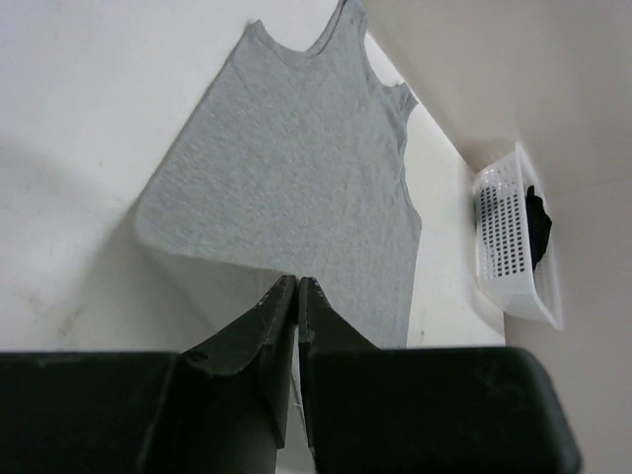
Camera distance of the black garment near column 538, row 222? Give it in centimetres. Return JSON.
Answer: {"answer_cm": 84.1}
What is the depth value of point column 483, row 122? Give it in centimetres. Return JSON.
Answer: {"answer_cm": 76.9}
